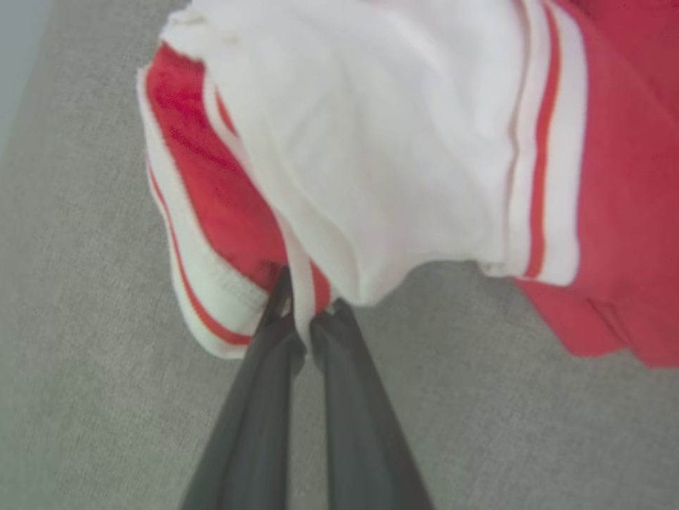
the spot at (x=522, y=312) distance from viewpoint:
14.5 centimetres
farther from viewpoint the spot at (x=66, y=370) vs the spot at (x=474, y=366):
The spot at (x=66, y=370)
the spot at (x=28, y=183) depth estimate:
20.5 centimetres
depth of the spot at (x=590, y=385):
14.3 centimetres
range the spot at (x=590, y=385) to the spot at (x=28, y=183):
32.1 centimetres
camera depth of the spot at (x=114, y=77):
18.8 centimetres
